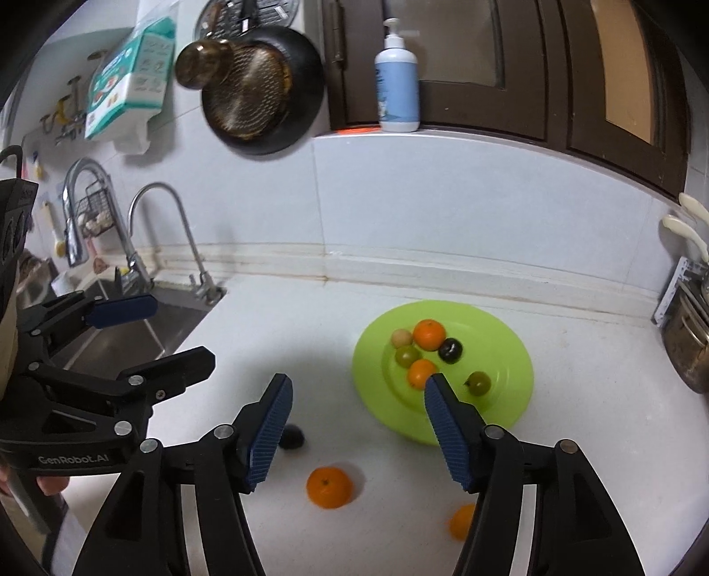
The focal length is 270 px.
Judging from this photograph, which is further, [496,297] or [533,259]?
[496,297]

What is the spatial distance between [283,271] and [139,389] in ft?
1.421

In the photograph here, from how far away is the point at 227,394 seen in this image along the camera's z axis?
297 millimetres

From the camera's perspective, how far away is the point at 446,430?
0.085m

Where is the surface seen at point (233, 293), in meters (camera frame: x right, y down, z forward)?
(-0.232, -0.020, 0.470)

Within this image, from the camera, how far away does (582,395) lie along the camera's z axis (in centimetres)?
24.8

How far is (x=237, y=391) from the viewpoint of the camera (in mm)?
300

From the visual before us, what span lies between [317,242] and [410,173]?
0.198 m

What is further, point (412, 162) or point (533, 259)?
point (533, 259)

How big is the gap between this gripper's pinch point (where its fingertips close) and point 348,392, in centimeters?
18.0

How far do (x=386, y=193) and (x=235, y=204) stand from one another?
0.282 m

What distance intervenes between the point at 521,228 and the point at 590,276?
17.5 cm

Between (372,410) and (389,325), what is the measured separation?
12.8 centimetres

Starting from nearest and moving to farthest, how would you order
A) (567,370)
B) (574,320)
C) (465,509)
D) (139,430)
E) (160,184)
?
1. (139,430)
2. (465,509)
3. (567,370)
4. (160,184)
5. (574,320)

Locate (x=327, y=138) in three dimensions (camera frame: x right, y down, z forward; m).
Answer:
(-0.045, -0.242, 0.344)

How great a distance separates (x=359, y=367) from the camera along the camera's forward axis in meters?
0.303

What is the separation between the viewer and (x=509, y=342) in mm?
314

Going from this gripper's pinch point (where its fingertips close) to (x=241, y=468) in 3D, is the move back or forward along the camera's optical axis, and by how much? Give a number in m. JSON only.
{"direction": "back", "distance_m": 0.066}

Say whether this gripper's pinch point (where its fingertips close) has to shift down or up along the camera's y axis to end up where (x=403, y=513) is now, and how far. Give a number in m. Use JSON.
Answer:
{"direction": "down", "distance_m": 0.147}

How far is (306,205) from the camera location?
42.3 cm

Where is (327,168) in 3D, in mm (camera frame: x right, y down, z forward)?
(-47, -206, 375)

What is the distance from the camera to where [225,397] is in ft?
0.963

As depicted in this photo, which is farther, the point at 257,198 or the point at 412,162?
the point at 257,198

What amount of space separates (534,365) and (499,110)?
1.250ft

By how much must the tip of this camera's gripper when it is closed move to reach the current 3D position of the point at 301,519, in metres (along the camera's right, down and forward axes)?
(-0.051, 0.154, 0.054)

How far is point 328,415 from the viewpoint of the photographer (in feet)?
0.901

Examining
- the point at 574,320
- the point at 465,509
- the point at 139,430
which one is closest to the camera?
the point at 139,430
